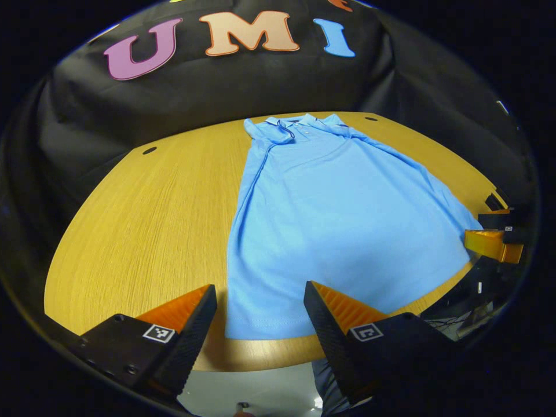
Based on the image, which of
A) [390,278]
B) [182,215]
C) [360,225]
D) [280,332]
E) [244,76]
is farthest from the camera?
[244,76]

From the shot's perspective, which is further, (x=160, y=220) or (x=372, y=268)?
(x=160, y=220)

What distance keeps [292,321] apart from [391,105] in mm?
968

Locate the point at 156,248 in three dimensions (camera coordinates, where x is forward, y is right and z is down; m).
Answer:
(0.177, -0.141, 0.053)

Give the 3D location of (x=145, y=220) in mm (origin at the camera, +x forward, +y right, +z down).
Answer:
(215, -187, 19)

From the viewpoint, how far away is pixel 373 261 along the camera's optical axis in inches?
6.24

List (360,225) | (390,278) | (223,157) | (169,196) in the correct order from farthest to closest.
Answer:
(223,157) > (169,196) > (360,225) > (390,278)

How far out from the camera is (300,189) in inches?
9.76

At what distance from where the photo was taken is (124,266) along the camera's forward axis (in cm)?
15.3

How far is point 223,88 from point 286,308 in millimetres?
702

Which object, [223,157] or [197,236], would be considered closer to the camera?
[197,236]

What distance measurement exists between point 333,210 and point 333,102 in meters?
0.683

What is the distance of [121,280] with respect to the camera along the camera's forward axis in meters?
0.137

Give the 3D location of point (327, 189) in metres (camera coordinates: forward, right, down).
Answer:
(0.246, 0.068, -0.030)

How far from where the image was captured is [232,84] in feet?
1.625

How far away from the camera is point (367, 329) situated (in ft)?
0.213

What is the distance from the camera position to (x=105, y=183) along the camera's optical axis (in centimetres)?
32.4

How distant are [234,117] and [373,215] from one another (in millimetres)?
624

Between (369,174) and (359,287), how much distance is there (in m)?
0.204

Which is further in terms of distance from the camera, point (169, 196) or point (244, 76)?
point (244, 76)

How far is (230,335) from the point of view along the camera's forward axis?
111mm

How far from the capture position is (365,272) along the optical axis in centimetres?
15.1

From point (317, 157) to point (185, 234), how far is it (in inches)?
10.14
